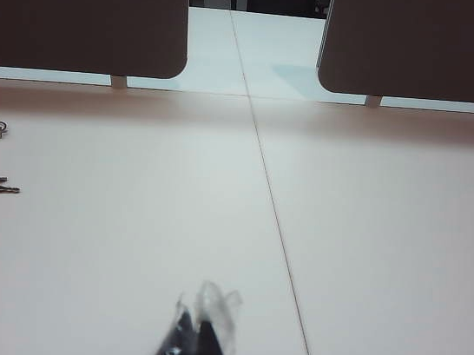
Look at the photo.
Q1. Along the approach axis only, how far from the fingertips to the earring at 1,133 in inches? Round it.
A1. 14 inches

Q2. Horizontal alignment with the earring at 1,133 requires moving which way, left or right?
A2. left

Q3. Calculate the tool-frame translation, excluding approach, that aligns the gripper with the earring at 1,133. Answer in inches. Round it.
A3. left 10 inches; down 4 inches

